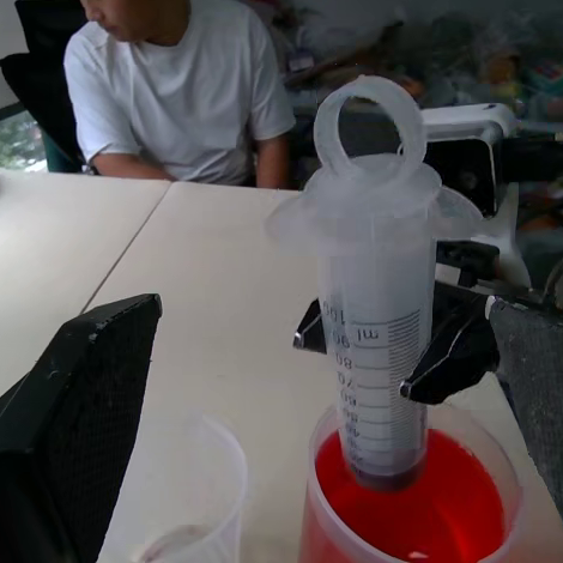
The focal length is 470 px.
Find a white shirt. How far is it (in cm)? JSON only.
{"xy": [179, 84], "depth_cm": 88.7}
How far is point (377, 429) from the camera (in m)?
0.17
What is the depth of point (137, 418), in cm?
8.6
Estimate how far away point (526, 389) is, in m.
0.08
